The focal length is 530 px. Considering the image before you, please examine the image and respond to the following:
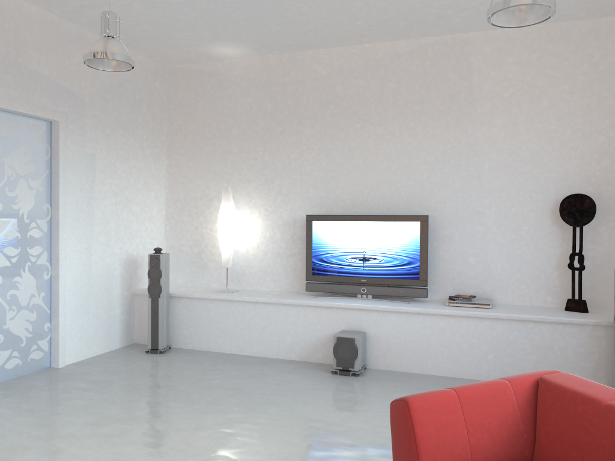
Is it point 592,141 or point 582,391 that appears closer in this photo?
point 582,391

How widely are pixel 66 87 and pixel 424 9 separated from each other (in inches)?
143

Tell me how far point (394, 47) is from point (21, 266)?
445 centimetres

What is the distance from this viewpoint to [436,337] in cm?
519

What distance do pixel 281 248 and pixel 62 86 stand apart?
2.92 meters

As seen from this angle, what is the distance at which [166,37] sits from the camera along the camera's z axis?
585 centimetres

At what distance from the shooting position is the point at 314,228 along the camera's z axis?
600cm

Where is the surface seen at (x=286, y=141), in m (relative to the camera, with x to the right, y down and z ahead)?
(-0.26, -1.07, 6.37)

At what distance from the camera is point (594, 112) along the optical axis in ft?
17.1

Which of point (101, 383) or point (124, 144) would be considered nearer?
point (101, 383)

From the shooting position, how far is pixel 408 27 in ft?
18.0

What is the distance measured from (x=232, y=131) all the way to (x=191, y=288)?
201cm

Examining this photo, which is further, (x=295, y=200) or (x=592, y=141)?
(x=295, y=200)

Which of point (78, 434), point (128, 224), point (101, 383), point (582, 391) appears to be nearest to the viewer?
point (582, 391)

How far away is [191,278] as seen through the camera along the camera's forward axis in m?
6.86

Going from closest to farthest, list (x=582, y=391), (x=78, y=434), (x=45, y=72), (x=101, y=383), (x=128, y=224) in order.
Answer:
1. (x=582, y=391)
2. (x=78, y=434)
3. (x=101, y=383)
4. (x=45, y=72)
5. (x=128, y=224)

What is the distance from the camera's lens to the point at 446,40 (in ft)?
18.7

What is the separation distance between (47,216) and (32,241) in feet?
1.00

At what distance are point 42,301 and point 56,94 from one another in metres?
2.06

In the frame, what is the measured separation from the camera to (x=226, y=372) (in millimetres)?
5231

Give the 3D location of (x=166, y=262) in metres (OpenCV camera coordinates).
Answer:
(-1.60, 0.37, 6.07)

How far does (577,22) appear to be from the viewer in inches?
207

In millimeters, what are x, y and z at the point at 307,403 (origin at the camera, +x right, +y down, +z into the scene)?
(-2, 1415, 4350)
